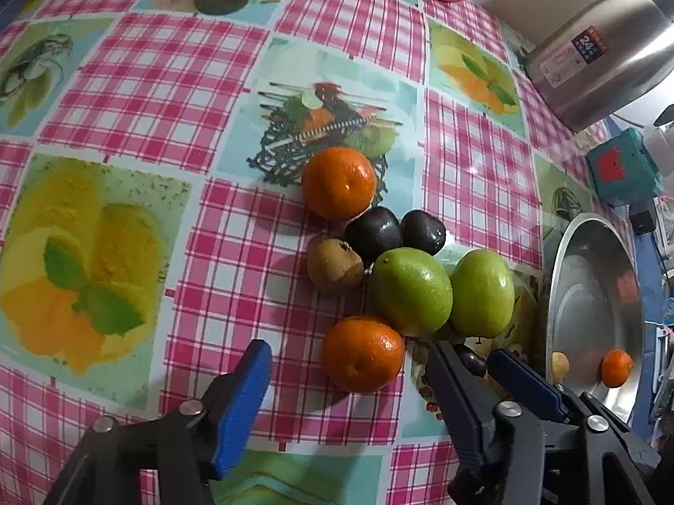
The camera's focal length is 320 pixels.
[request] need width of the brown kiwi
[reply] around 24 millimeters
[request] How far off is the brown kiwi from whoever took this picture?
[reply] around 137 millimeters
